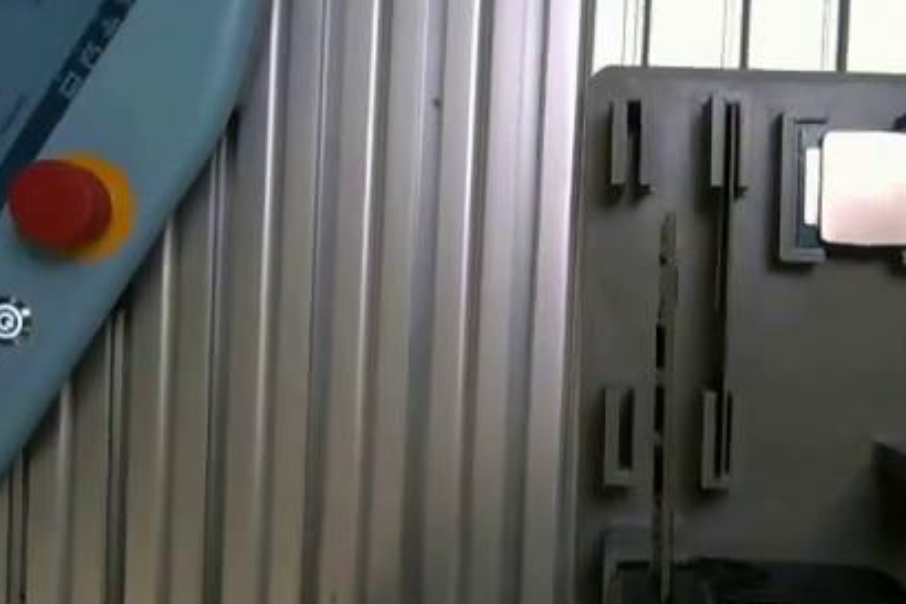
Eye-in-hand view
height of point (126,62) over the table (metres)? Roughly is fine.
0.04 meters

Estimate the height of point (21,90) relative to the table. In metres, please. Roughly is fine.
0.04 meters

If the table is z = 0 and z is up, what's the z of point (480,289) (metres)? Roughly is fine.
0.00 meters

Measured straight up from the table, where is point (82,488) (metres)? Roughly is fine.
0.00 meters

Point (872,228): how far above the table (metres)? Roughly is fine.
0.02 meters

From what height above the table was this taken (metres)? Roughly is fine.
0.35 meters

